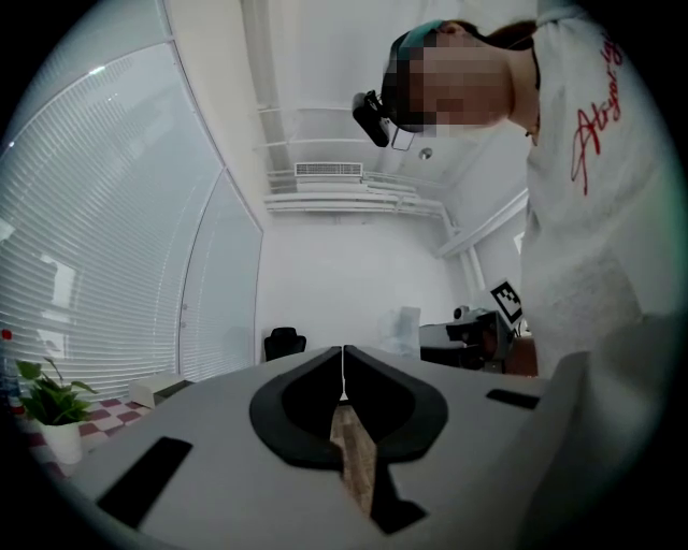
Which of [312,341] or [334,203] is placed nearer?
[312,341]

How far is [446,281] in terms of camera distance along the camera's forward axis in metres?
2.361

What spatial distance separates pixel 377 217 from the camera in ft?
8.797

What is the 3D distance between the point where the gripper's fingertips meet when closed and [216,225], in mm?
1462

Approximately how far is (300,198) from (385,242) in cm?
143.5

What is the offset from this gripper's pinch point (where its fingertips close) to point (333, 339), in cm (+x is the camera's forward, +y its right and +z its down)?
(181.6, -11.9, 78.3)

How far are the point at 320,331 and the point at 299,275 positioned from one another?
2.619ft

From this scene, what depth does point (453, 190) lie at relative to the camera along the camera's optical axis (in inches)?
90.10

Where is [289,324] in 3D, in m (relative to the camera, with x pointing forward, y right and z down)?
(1.934, -0.667, 0.657)

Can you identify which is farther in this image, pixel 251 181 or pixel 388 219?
pixel 388 219

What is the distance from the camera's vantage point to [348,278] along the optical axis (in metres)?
2.224

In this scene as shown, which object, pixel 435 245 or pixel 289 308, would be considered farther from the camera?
pixel 435 245

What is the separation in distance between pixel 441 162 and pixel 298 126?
2188 millimetres

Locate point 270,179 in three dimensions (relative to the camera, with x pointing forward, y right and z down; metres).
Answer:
(2.144, -1.097, -1.418)

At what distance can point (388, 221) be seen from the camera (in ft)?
8.754

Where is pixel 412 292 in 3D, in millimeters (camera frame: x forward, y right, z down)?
(2236, 1011, 288)

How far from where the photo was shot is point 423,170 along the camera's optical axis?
2226mm

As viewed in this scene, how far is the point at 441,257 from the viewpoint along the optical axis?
8.081 feet

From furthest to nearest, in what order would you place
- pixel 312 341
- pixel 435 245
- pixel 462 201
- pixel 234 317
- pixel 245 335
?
pixel 435 245
pixel 462 201
pixel 312 341
pixel 245 335
pixel 234 317

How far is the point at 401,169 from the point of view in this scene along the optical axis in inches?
88.35

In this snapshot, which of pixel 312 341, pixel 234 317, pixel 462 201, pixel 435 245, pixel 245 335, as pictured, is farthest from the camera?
pixel 435 245

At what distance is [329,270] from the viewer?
224.3 centimetres

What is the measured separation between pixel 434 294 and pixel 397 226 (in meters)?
1.294

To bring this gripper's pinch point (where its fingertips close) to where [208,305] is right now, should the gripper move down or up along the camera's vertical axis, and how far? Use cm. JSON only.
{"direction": "down", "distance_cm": 18.3}

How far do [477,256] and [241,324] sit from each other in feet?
10.578

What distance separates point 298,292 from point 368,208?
157.7 cm

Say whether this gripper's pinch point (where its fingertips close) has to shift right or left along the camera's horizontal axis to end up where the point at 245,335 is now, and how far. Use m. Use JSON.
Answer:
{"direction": "left", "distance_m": 1.007}
